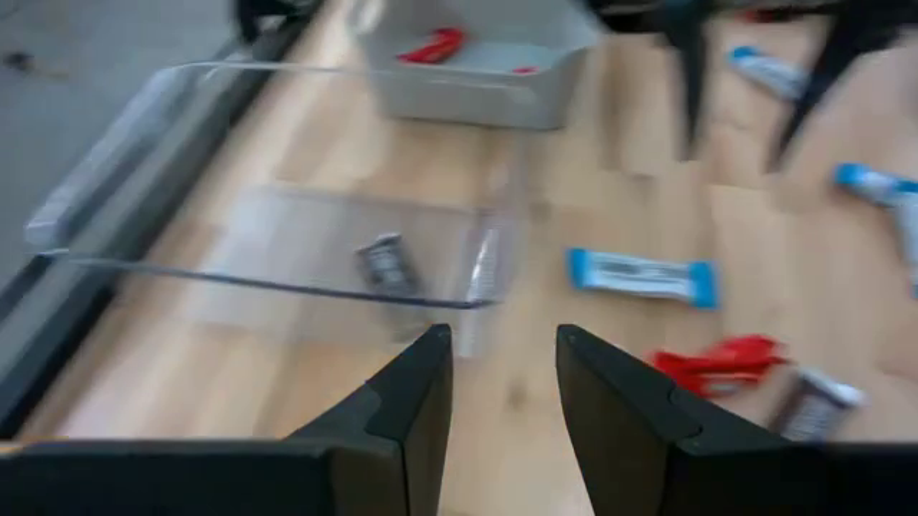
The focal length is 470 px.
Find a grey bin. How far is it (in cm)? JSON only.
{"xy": [524, 33], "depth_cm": 45.7}
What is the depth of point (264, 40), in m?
0.458
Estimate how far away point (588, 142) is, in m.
0.393
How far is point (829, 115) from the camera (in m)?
0.410
